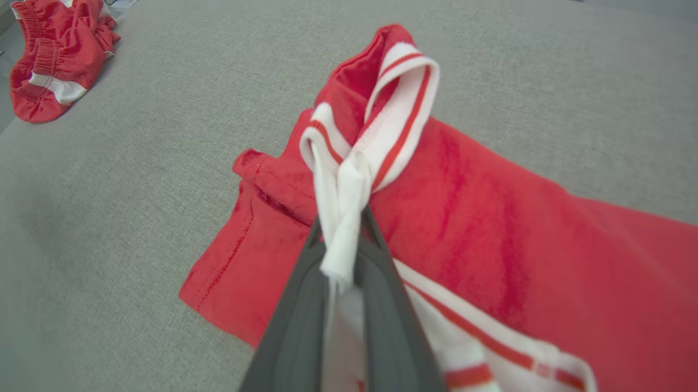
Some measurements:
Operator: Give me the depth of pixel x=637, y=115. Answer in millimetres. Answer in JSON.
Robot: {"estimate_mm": 158}
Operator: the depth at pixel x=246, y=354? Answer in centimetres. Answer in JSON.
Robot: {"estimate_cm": 14.8}
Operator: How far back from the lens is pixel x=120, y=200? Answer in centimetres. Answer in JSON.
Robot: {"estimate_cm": 21.4}
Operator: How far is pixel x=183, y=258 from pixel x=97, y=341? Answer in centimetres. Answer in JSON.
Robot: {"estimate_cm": 8.4}
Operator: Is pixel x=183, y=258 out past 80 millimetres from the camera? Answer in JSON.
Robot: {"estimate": true}
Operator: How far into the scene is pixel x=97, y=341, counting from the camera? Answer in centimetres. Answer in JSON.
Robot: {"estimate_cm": 17.5}
